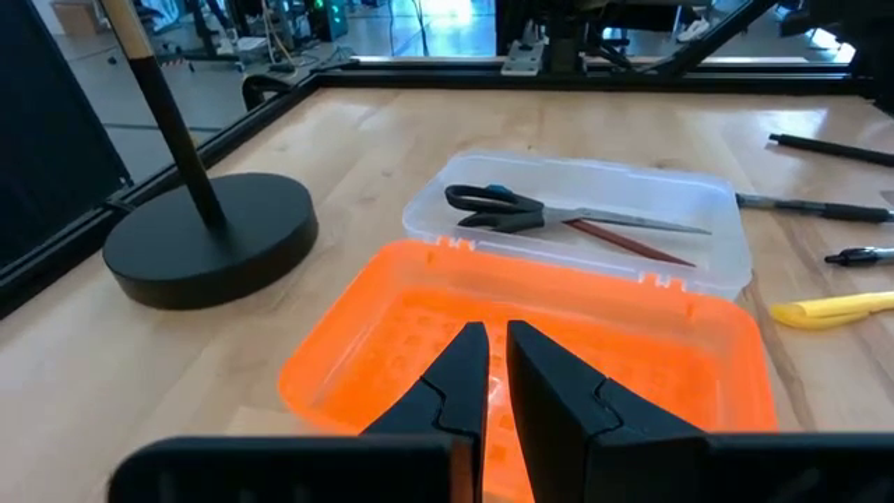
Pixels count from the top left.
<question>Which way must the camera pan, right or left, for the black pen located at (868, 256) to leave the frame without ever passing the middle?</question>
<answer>left</answer>
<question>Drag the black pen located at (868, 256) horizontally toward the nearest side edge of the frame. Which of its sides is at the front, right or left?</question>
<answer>right</answer>
